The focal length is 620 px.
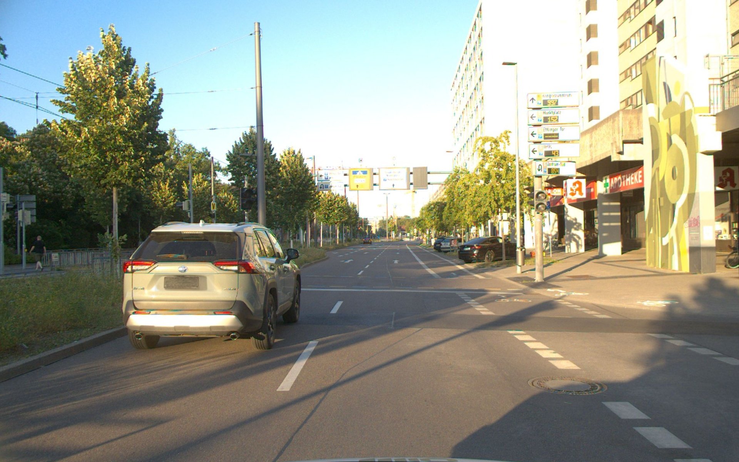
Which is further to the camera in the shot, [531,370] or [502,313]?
[502,313]

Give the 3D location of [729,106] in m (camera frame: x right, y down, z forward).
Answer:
(12.29, -3.99, 21.57)

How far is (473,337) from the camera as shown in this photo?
9300 mm

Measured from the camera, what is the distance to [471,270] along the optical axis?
3008cm

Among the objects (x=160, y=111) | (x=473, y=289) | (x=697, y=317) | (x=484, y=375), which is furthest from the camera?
(x=473, y=289)

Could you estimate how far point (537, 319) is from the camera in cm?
1144

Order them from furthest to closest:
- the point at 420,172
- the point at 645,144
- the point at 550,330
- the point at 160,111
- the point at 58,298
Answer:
the point at 420,172 → the point at 645,144 → the point at 160,111 → the point at 550,330 → the point at 58,298

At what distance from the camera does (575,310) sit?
13153mm

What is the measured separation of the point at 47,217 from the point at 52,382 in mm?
66801

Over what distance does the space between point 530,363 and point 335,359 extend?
2331 millimetres

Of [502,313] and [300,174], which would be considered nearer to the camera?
[502,313]

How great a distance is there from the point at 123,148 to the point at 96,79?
2433 millimetres

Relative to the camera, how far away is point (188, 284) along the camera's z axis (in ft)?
23.7

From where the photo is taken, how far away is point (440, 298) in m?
15.5

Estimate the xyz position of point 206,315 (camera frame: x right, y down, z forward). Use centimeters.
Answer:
(-195, 98, 720)

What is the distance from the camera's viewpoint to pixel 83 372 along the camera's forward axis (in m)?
6.90

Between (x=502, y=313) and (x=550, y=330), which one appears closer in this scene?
(x=550, y=330)

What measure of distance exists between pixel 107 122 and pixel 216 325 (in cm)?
1001

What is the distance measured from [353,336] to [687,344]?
15.5ft

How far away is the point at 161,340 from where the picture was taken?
7.44m

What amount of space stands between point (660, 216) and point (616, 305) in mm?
12379

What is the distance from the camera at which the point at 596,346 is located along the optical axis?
8.45 meters

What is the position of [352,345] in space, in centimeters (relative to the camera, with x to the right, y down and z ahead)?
(-32, 157, 869)
